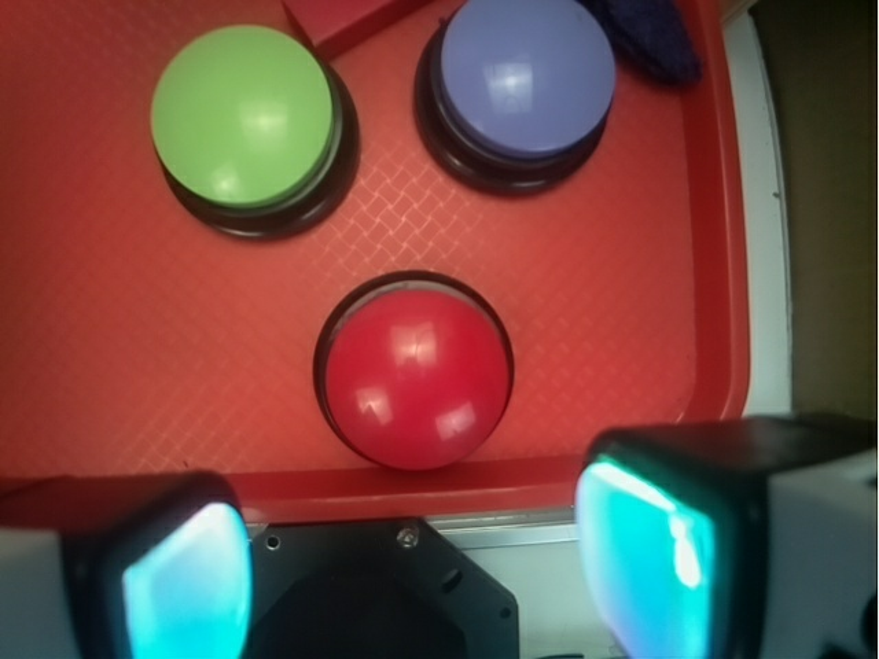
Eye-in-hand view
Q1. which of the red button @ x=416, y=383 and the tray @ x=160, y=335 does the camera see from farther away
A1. the tray

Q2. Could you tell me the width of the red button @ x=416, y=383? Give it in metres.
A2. around 0.074 metres

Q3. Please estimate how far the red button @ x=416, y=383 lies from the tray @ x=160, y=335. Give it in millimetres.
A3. around 123 millimetres

